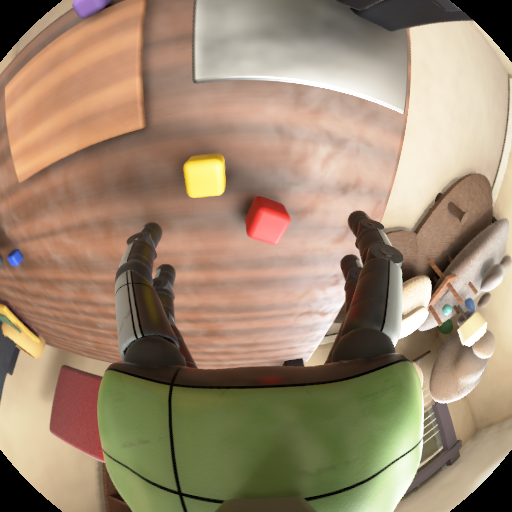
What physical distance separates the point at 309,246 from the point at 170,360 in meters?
0.21

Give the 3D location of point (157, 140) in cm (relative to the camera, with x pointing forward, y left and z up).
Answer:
(13.5, 8.8, 10.3)

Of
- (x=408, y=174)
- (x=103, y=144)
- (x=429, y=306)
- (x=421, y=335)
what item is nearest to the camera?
(x=103, y=144)

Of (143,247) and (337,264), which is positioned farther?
(337,264)

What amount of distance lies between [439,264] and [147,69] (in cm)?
221.0

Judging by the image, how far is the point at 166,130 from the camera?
5.16 inches

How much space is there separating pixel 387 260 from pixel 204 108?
0.551 feet

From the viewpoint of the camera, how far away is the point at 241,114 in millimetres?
132

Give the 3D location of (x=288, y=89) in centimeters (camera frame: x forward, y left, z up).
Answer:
(11.9, -2.7, 14.1)

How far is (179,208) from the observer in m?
0.18

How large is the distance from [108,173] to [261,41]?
0.19 m

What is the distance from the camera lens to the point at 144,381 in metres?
0.03

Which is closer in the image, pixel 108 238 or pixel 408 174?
pixel 108 238

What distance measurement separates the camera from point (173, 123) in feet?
0.42

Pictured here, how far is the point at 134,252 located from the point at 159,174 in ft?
0.35

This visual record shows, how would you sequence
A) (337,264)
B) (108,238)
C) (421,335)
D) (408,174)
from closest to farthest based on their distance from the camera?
(108,238) < (337,264) < (408,174) < (421,335)

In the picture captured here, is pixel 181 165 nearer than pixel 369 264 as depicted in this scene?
No

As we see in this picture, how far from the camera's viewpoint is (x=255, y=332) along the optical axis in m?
0.36

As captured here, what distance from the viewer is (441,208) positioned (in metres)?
1.00

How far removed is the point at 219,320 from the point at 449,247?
79.25 inches

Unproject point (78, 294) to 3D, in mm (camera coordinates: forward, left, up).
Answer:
(249, 333, -72)

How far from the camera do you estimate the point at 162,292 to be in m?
0.12

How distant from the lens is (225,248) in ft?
0.73
